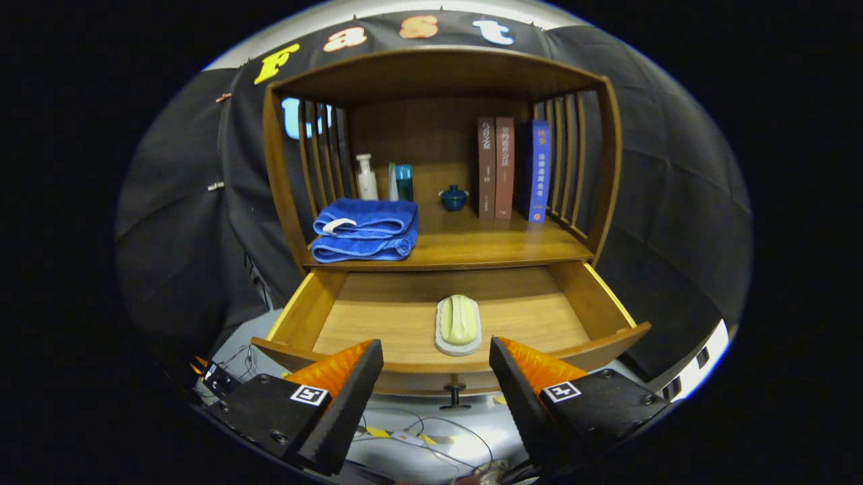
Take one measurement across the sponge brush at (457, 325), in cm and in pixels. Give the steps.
Real size: about 7.1 cm
Edges: (435, 325), (481, 325)
Apparent size = 481 - 435 = 46 px
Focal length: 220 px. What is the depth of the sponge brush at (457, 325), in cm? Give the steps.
Distance from the camera = focal length * real size / apparent size = 220 * 7.1 / 46 = 34.0 cm
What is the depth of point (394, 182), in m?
0.49
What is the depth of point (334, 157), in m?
0.44
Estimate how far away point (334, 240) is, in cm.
33.2
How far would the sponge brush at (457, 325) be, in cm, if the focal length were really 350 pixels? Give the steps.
Distance from the camera = focal length * real size / apparent size = 350 * 7.1 / 46 = 54.0 cm
